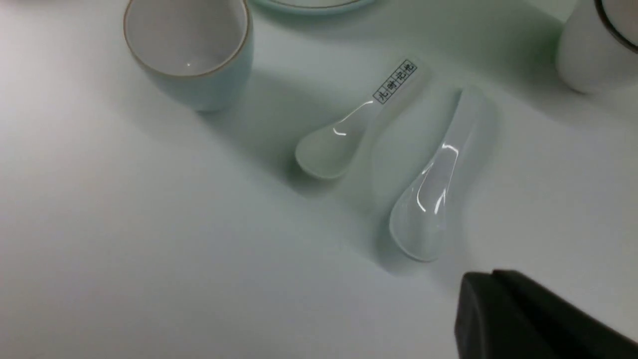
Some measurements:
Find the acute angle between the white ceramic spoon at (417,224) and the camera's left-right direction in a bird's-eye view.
67 degrees
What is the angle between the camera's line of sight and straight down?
17 degrees
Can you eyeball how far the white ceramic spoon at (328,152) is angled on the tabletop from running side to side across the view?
46 degrees
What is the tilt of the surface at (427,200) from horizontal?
0 degrees
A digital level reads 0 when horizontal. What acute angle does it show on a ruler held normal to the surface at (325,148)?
81 degrees
